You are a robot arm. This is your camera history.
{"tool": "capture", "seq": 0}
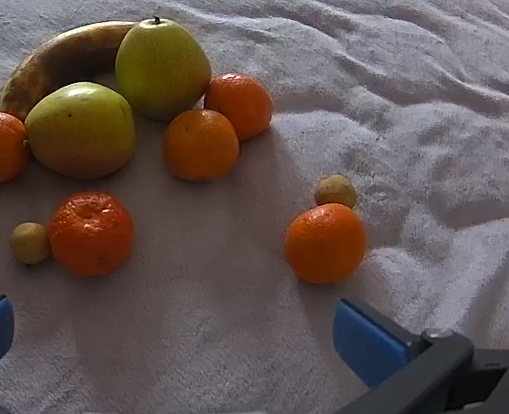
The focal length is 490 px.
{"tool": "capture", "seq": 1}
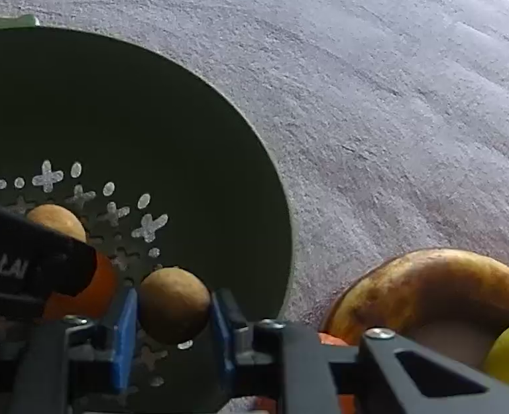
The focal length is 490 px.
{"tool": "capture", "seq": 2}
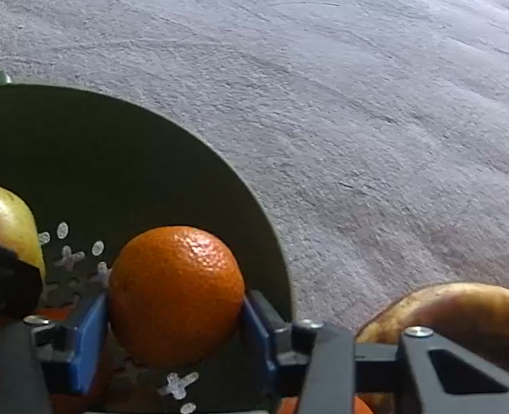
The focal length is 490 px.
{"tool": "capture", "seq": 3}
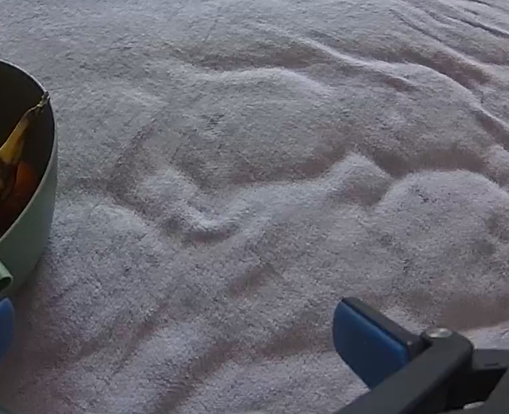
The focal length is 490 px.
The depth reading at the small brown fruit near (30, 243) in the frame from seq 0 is 255 mm.
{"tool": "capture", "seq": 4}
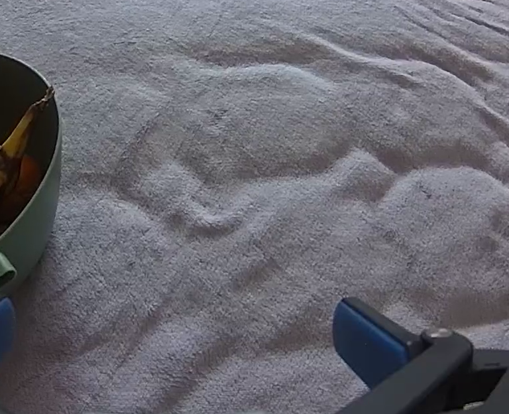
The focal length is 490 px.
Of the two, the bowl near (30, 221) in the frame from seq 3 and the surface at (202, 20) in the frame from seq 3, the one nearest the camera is the bowl near (30, 221) in the frame from seq 3.
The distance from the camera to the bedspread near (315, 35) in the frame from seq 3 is 409 mm.
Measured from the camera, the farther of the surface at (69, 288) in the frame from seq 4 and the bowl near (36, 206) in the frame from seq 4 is the surface at (69, 288) in the frame from seq 4.
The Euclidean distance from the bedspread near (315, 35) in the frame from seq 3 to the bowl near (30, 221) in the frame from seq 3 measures 293 mm.
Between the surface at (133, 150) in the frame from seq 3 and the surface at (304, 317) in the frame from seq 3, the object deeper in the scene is the surface at (133, 150) in the frame from seq 3.
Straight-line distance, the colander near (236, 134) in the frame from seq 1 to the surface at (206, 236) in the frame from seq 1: 48 mm.
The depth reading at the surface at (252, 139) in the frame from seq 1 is 197 mm.
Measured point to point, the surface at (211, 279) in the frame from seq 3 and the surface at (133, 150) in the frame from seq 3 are 110 mm apart.
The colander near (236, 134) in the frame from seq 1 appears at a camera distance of 202 mm.
